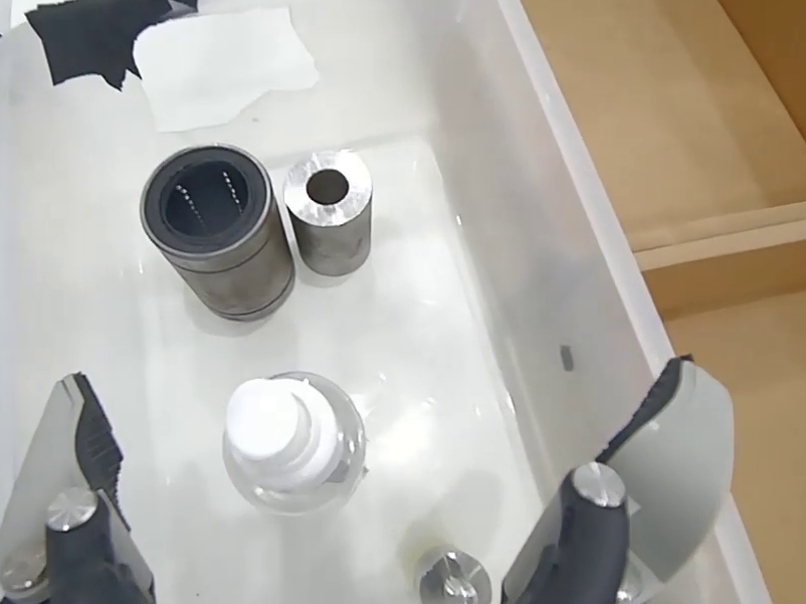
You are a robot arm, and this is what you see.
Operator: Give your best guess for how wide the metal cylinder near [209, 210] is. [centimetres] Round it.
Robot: To fit around the metal cylinder near [209, 210], the fingers should spread 5 cm.
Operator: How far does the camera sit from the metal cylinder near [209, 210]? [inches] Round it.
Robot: The depth of the metal cylinder near [209, 210] is 8 in.
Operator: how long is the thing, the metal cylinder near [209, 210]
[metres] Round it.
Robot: At full length, the metal cylinder near [209, 210] measures close to 0.08 m.
